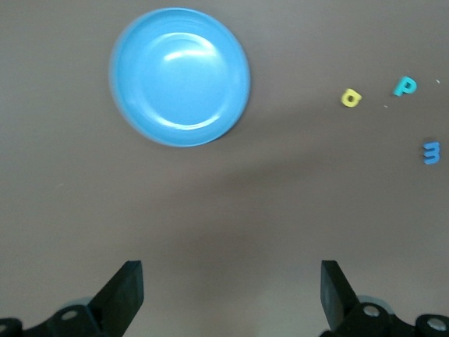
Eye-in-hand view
Question: vertical distance from gripper axis to the blue plate @ x=182, y=77 (gripper frame) (inches)?
Answer: 5.9 up

Question: Should the end effector go left or right so it's aligned with the blue plate @ x=182, y=77?
Answer: left

Question: What advance is still needed to bring the fingertips level with the blue plate @ x=182, y=77 (inches)? Number only.
Answer: 12.0

